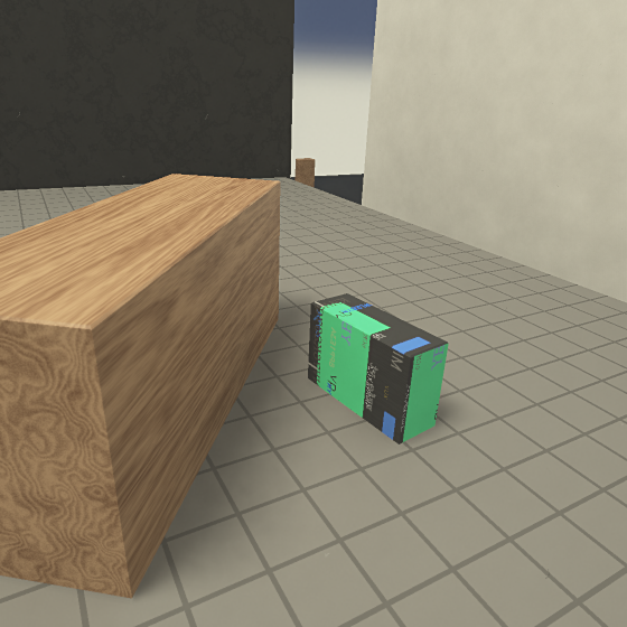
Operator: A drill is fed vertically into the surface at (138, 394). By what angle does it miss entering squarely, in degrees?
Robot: approximately 90°
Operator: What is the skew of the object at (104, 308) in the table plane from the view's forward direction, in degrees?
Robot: approximately 8°
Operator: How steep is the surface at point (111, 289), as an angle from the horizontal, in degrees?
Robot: approximately 0°
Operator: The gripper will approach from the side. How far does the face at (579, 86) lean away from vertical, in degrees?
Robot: approximately 0°
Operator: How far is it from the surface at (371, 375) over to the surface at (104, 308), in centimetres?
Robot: approximately 16 centimetres
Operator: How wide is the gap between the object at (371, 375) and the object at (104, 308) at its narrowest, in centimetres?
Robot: approximately 4 centimetres
